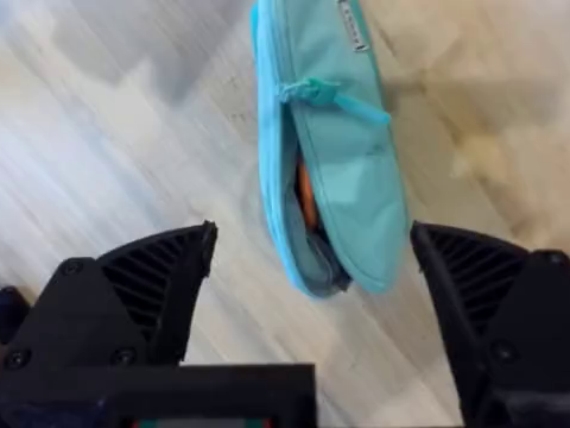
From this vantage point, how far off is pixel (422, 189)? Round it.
35 cm
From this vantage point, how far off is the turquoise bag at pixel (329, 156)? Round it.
28 cm
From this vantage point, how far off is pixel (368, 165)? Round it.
30 cm
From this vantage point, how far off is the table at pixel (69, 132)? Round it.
39 cm
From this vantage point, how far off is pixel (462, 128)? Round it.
33 cm
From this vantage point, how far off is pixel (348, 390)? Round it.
41 cm
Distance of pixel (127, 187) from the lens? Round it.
39 cm
